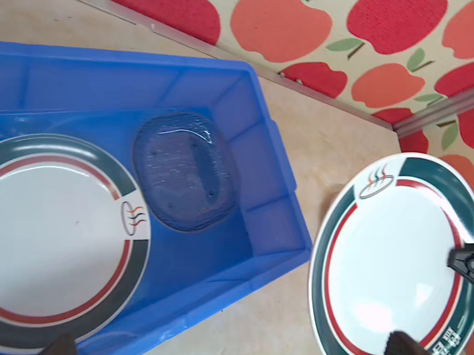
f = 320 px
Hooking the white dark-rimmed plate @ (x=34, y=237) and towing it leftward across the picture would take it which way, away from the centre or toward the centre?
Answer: Away from the centre
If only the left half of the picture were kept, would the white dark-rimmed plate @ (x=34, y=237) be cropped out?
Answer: No
